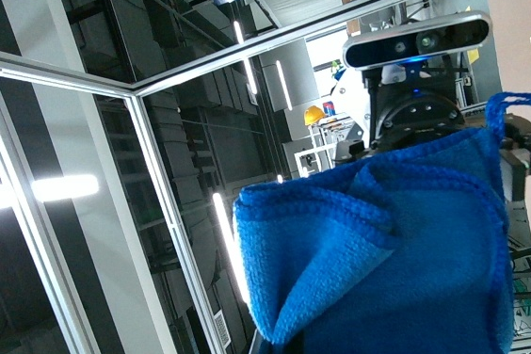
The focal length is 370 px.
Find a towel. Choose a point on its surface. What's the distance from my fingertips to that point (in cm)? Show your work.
Where the fingertips would meet: at (279, 347), depth ≈ 16.4 cm
Towel: at (395, 289), depth ≈ 14.3 cm
Forward = object depth − fingertip depth = 14.3 − 16.4 = -2.1 cm
Right of the fingertips ≈ 4.7 cm
Down from the fingertips ≈ -3.0 cm
Straight-line distance = √(forward² + right² + down²) = √((-2.1)² + 4.7² + (-3.0)²) = 6.0 cm
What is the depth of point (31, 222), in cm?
72.1
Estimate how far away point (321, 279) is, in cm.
13.1
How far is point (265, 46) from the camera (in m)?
1.095
